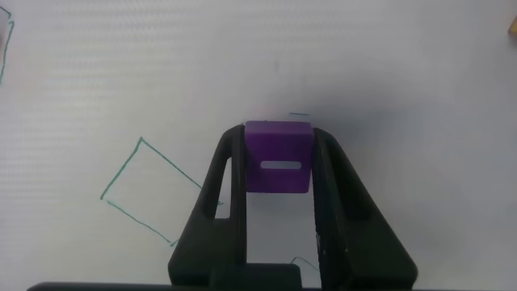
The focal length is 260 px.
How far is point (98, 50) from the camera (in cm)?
10.7
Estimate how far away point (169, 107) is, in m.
0.12
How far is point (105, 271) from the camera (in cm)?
16.1
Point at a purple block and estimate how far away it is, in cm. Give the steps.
Pixel: (279, 141)
Endpoints: (279, 122), (279, 192)
Size in the image = 192 - 122 = 70 px
True size ≈ 3.3 cm
Distance = focal length * true size / size in the image = 260 * 3.3 / 70 = 12.3 cm
